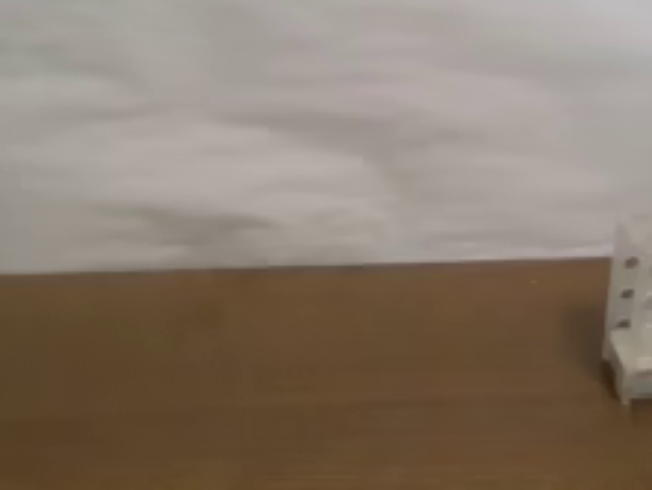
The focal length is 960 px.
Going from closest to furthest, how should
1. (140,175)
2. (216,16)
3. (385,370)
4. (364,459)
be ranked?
1. (364,459)
2. (385,370)
3. (216,16)
4. (140,175)

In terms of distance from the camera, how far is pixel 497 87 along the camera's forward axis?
2.034 feet

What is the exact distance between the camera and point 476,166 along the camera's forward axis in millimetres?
643

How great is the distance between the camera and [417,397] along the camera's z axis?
51.6 cm

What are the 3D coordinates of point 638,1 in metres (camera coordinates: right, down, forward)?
(0.197, -0.153, 0.599)

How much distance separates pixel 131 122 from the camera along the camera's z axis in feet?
2.053

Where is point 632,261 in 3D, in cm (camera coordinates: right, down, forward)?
(15.9, 0.8, 49.1)

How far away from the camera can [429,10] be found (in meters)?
0.599

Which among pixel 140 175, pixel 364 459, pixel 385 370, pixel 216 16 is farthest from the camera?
pixel 140 175

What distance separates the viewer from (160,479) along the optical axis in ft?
1.502

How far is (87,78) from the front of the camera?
24.08 inches

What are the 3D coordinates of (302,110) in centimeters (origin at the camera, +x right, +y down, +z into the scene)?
(-1.5, -8.8, 62.6)

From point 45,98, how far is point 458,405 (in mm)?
327

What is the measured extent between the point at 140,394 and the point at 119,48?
221 mm

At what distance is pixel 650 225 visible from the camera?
48.8 centimetres

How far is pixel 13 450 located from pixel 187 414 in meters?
0.089

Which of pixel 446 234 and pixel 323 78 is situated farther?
pixel 446 234

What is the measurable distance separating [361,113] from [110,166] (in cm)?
17.0

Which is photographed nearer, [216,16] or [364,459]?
[364,459]

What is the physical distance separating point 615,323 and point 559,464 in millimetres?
91

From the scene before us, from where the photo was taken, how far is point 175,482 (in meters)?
0.455

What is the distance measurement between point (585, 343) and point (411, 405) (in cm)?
12.2
